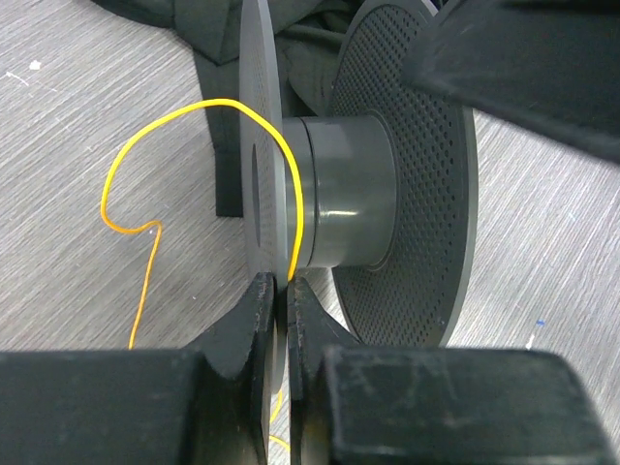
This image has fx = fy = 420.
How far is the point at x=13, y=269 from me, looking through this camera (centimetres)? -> 26.7 centimetres
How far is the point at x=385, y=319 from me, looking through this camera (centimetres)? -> 20.4 centimetres
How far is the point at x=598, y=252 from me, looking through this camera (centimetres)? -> 40.6 centimetres
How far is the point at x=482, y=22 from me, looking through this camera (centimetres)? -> 10.0 centimetres
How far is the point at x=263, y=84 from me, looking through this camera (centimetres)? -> 14.3 centimetres
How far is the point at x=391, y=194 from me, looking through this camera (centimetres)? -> 19.2 centimetres
